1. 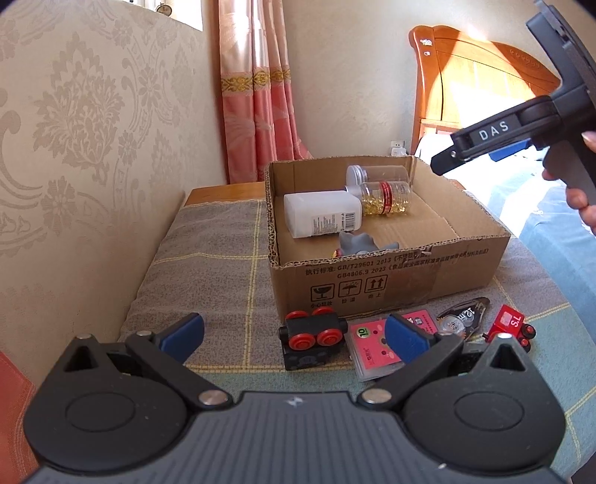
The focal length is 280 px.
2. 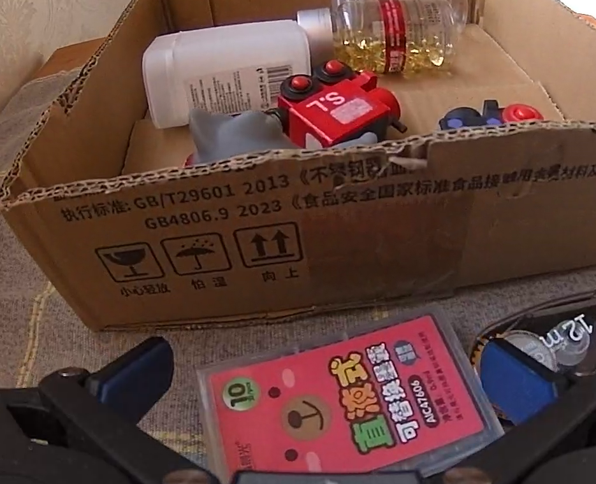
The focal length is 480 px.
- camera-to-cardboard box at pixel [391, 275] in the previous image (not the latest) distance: 0.23m.
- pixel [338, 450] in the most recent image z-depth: 0.13m.
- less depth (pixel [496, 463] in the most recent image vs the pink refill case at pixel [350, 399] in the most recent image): Pixel [496, 463] in the most recent image.
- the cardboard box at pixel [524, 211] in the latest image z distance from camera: 0.15m.
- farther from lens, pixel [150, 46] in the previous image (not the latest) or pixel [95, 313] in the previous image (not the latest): Pixel [150, 46] in the previous image (not the latest).
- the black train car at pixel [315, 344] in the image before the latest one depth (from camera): 0.20m.
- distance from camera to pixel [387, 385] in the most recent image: 0.14m.
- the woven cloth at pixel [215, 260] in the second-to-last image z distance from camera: 0.33m.
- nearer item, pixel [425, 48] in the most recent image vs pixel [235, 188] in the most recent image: Pixel [235, 188] in the most recent image.
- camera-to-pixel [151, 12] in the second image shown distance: 0.28m.
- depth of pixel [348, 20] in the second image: 0.25m.
